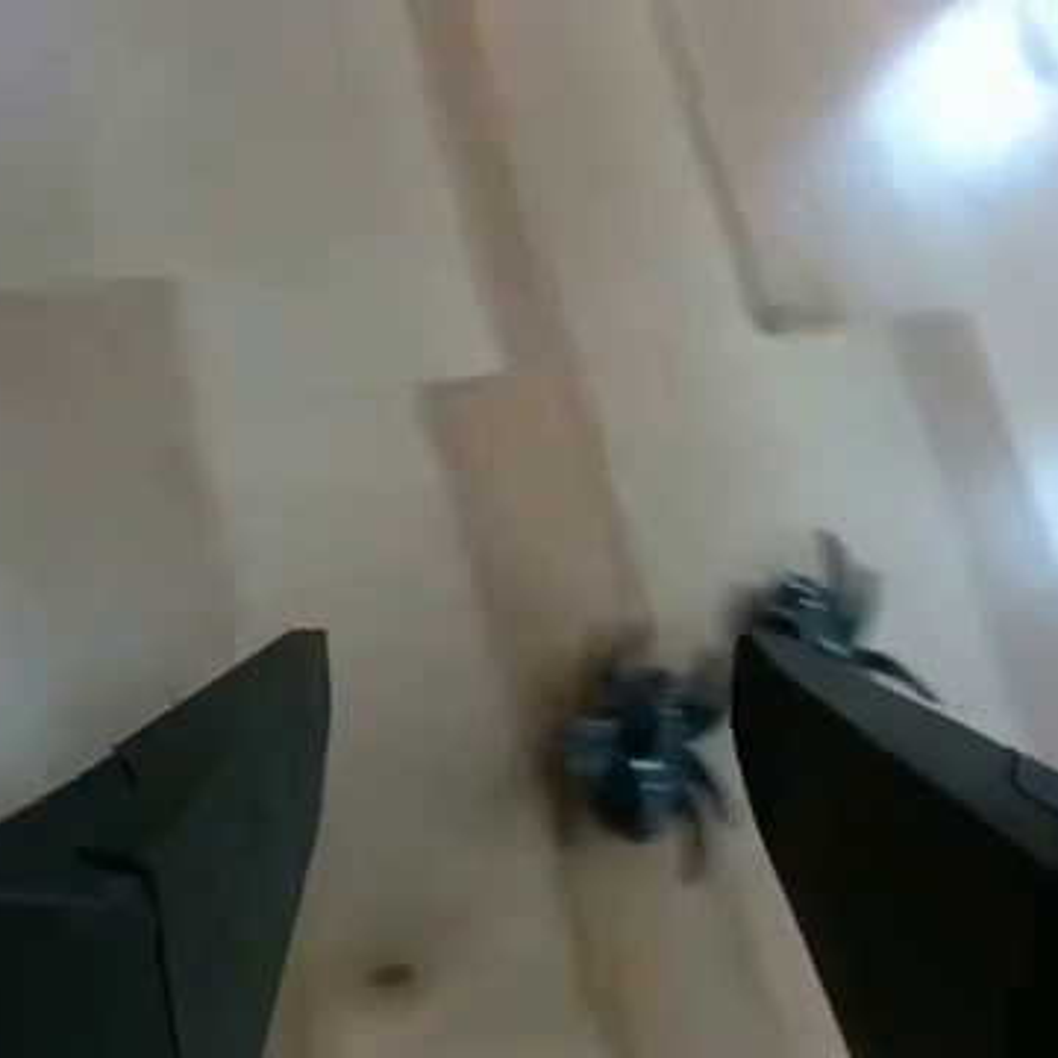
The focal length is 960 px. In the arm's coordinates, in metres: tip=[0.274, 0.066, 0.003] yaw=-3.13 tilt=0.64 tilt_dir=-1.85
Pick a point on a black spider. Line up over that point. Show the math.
Black spider: at (636, 777)
Going straight down, the gripper lands at: (513, 704)
Gap right in the image: about 0.017 m
Gap up in the image: about -0.009 m
Image right, in the arm's axes = (cos(yaw), sin(yaw)) = (cos(-3.13), sin(-3.13)) = (-1.000, -0.012)
Image up, in the arm's axes = (-sin(yaw), cos(yaw)) = (0.012, -1.000)
Move = gap right * image right + gap up * image up = 0.017 * (-1.000, -0.012) + (-0.009) * (0.012, -1.000) = (-0.017, 0.009) m
Goal = tip + move = (0.274, 0.066) + (-0.017, 0.009) = (0.257, 0.075) m
Distance to move = sqrt((-0.017)^2 + 0.009^2) = 0.019 m
Already lined up (within 0.02 m)? 0.019 < 0.02, so yes
